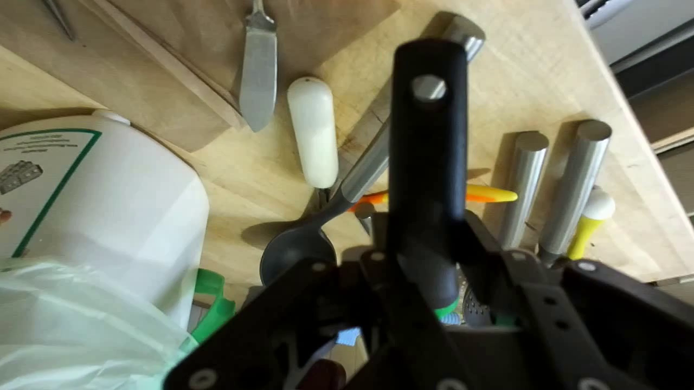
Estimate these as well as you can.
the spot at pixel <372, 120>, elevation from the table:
0.0 inches
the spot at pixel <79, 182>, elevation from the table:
2.7 inches
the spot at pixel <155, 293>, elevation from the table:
4.7 inches
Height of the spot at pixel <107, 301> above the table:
5.5 inches
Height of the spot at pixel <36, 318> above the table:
6.1 inches
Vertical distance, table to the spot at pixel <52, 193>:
3.1 inches
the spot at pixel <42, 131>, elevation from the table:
0.9 inches
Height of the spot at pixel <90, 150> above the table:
1.6 inches
